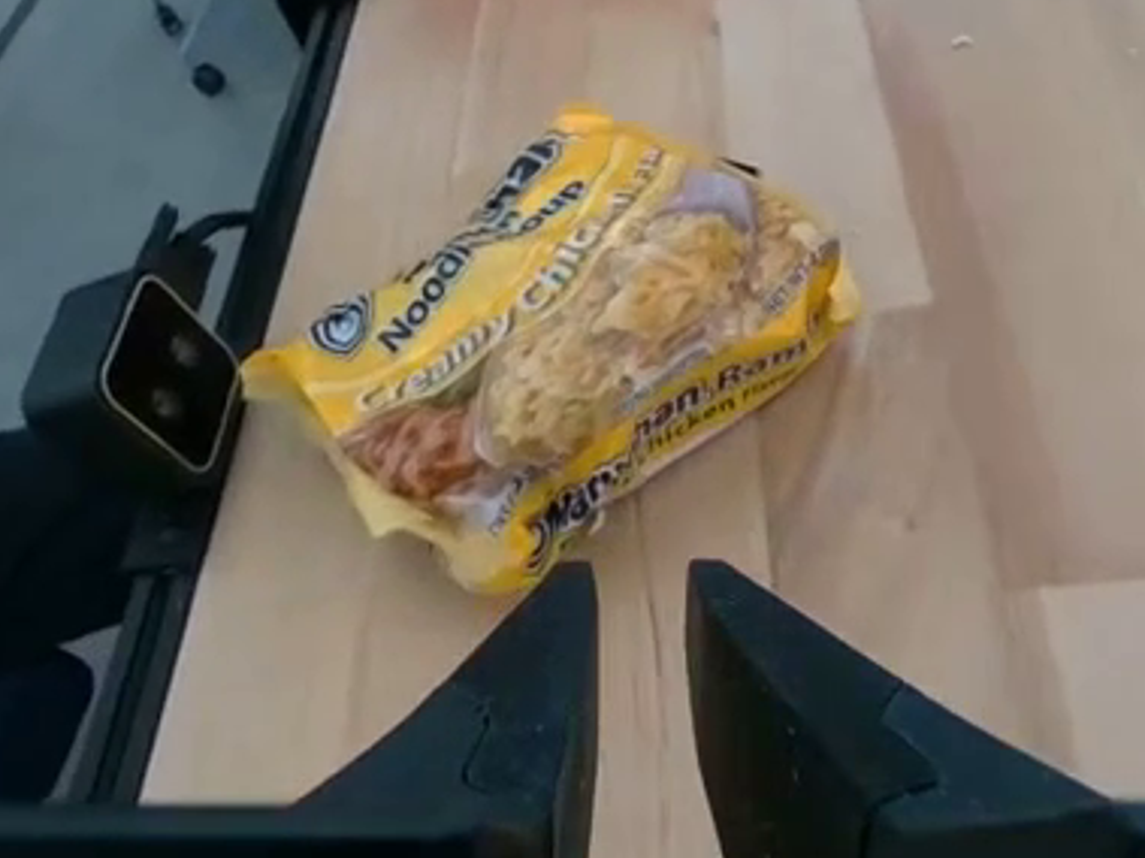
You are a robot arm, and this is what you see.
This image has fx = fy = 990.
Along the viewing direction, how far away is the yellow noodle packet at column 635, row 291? From the viewpoint of this photo, the yellow noodle packet at column 635, row 291 is 21.9cm away.
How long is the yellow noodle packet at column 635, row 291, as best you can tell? Tip to tip, the yellow noodle packet at column 635, row 291 measures about 12.4cm.
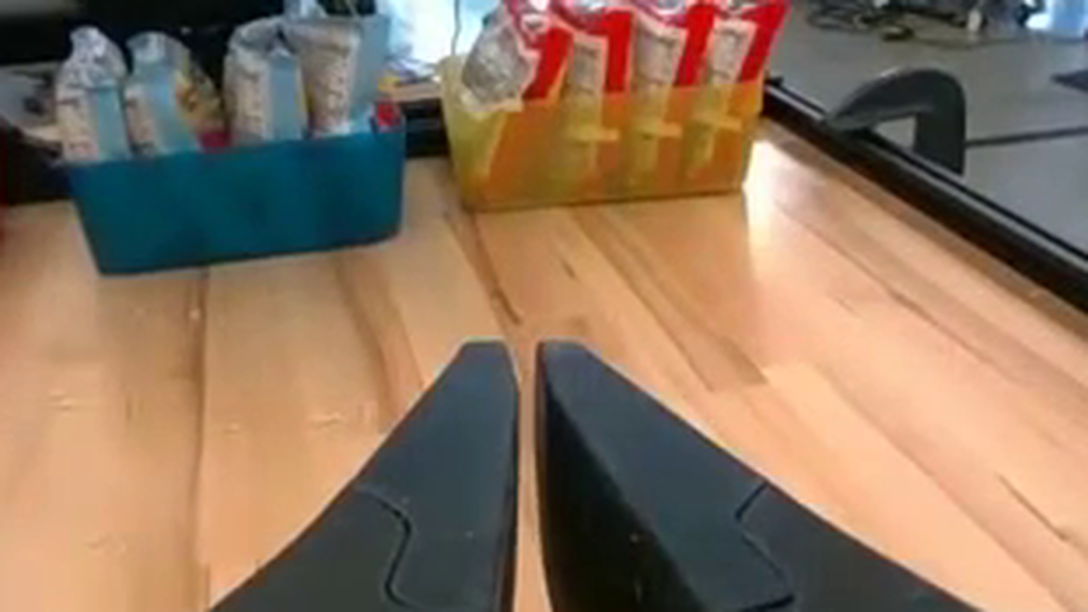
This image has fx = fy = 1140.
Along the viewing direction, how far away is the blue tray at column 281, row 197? From the viewpoint of this photo, the blue tray at column 281, row 197 is 60.8cm away.
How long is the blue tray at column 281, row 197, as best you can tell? Tip to tip, the blue tray at column 281, row 197 measures about 17.0cm.
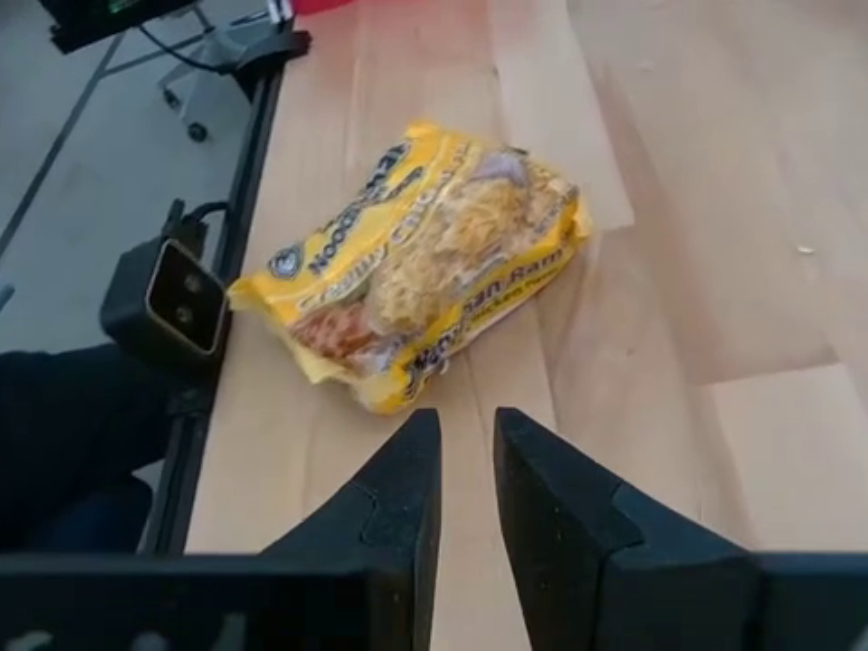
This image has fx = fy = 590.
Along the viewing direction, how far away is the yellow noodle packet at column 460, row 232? From the viewpoint of this photo, the yellow noodle packet at column 460, row 232 is 21.9cm away.
